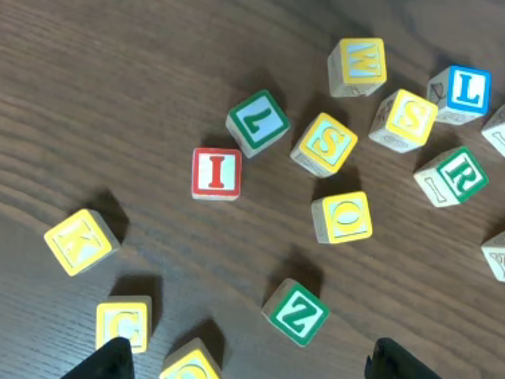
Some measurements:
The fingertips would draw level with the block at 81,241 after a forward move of 15.4 centimeters.
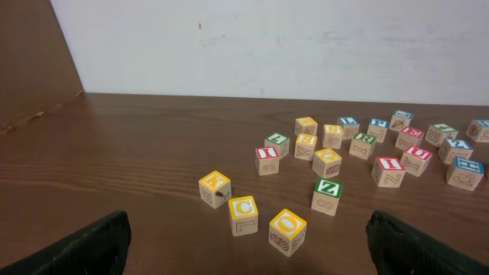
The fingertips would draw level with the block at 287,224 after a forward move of 12.1 centimeters.
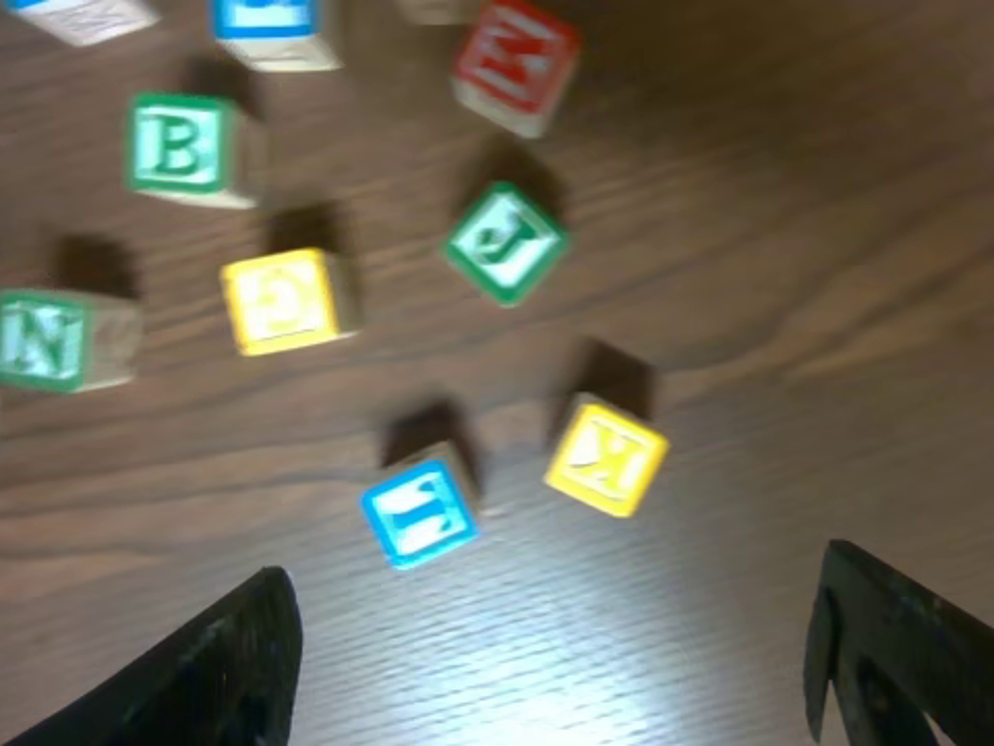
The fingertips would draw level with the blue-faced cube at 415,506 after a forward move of 11.2 centimeters.
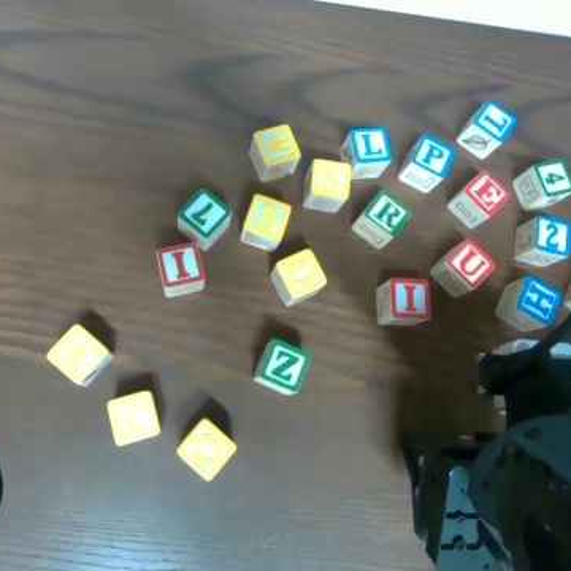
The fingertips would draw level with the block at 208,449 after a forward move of 18.9 centimeters.
